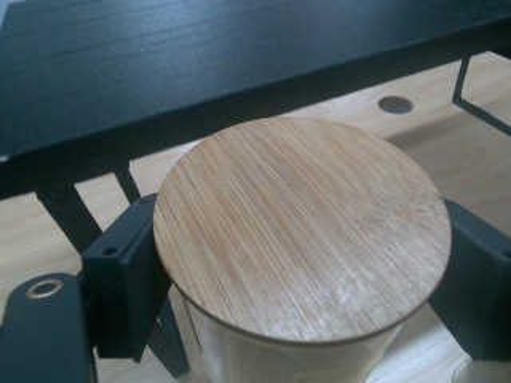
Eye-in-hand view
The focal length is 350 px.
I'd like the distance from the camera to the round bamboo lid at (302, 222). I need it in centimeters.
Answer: 6.5 centimeters
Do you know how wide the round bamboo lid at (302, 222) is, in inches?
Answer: 2.2 inches
